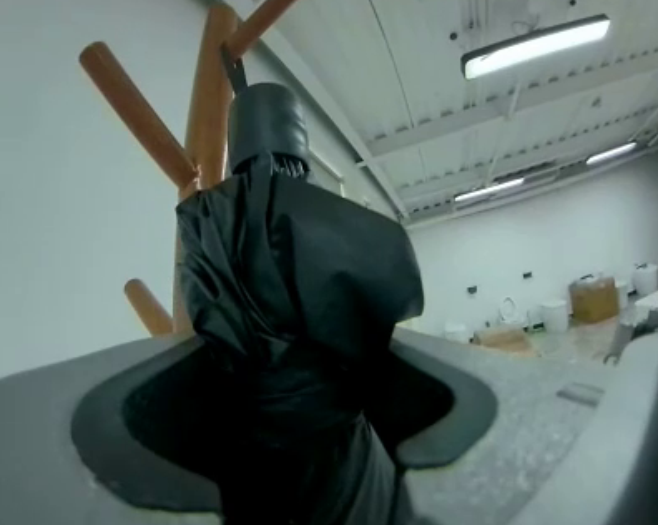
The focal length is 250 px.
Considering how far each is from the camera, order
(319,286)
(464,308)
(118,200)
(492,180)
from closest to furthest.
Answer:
1. (319,286)
2. (118,200)
3. (492,180)
4. (464,308)

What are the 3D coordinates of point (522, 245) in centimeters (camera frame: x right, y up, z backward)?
(362.4, 17.2, -424.4)

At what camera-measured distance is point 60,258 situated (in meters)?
0.327

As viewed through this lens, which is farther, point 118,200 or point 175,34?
point 175,34

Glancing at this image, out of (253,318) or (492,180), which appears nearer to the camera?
(253,318)

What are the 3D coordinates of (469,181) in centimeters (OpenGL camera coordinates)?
(222.7, 116.3, -360.3)

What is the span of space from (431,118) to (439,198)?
222.8 cm

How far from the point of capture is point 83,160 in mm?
359

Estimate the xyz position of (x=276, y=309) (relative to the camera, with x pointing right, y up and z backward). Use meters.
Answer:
(-0.017, -0.016, -0.083)

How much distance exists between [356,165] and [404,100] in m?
0.877

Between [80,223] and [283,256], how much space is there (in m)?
0.571

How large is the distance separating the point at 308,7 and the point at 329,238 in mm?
1617

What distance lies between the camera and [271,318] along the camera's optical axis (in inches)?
3.27

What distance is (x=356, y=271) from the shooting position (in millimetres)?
82

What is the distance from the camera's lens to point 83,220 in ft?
1.219

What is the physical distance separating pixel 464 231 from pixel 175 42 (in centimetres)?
516.7

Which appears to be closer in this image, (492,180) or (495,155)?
(495,155)

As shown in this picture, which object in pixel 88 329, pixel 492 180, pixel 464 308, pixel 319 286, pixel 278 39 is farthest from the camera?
pixel 464 308

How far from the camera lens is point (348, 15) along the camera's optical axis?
1022 mm

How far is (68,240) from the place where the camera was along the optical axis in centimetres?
34.3

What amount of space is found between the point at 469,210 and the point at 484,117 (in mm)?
2768

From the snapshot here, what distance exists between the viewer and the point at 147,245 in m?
0.515

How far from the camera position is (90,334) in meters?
0.372
